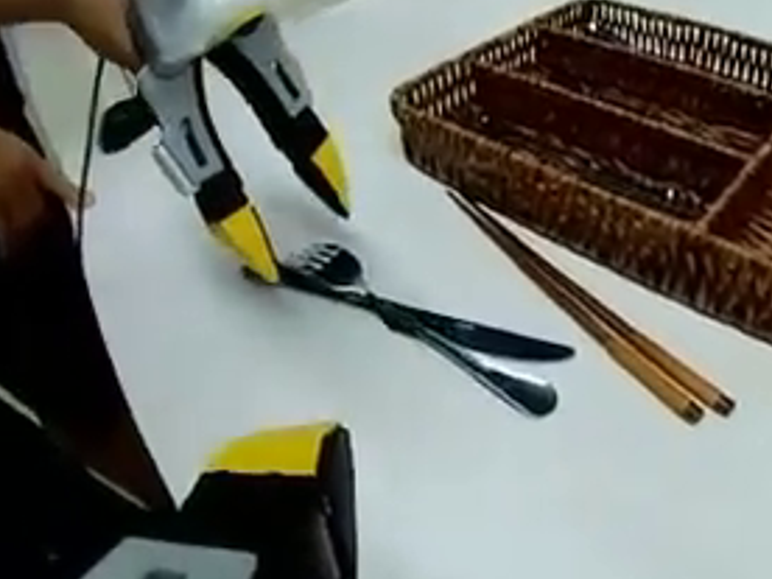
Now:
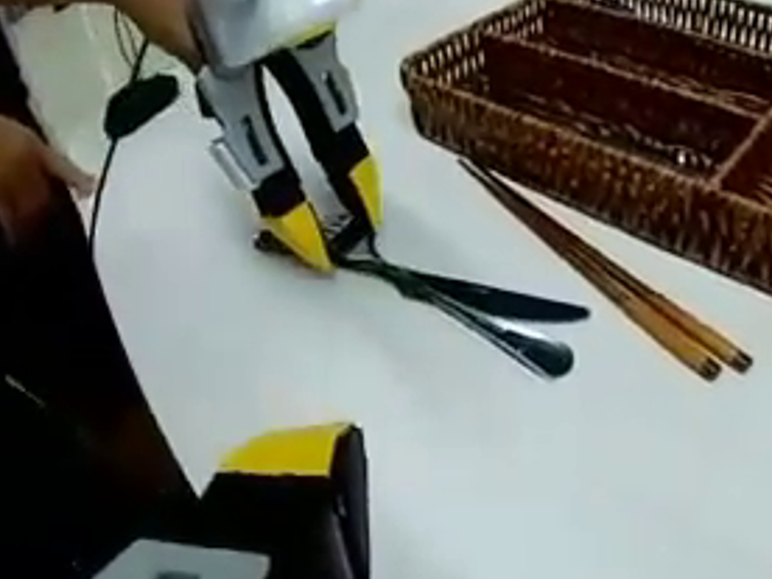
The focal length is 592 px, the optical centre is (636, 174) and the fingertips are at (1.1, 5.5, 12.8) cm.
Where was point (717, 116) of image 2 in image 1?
[706, 155]
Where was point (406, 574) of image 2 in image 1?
out of view
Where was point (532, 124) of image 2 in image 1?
[521, 160]
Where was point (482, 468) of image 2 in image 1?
[466, 500]
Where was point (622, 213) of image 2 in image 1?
[609, 252]
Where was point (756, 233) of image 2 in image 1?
[742, 276]
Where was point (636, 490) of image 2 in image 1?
[617, 528]
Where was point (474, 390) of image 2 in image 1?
[457, 424]
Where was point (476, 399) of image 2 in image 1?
[459, 433]
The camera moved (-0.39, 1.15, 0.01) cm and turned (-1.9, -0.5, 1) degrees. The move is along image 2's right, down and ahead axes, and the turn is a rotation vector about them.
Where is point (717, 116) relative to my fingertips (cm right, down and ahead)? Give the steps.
In image 1: (706, 155)
Lens distortion: small
Corrected for the turn = (706, 155) rotated by (1.9, 0.5, -1) degrees = (711, 134)
Disparity in y = 134 − 116 = 18 px
Pixels from centre = 134 − 174 = -40 px
Depth = (focal length × move down − pixels from centre × move ahead) ÷ disparity = (592 × 1.15 − (-40) × 0.01) ÷ 18 = (680.8 − (-0.4)) ÷ 18 = 681.2 ÷ 18 = 37.8 cm
Right of the camera = (x − centre x) × depth ÷ focal length = (717 − 636) × 37.8 ÷ 592 = 5.2 cm
Down from the camera = (y − centre y) × depth ÷ focal length = (116 − 174) × 37.8 ÷ 592 = -3.7 cm
From the fingertips = (right, down, depth) − fingertips = (5.2, -3.7, 37.8) − (1.1, 5.5, 12.8) = (4.1, -9.2, 25.0) cm
Between the fingers? no
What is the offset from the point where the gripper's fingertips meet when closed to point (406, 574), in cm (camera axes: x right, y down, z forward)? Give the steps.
In image 1: out of view, so can't triangulate
Depth by eye ≈ 18.4 cm
Right of the camera ≈ -9.3 cm
Down from the camera ≈ 16.1 cm
From the fingertips = (right, down, depth) − fingertips = (-9.3, 16.1, 18.4) − (1.1, 5.5, 12.8) = (-10.4, 10.6, 5.6) cm
Between the fingers? no
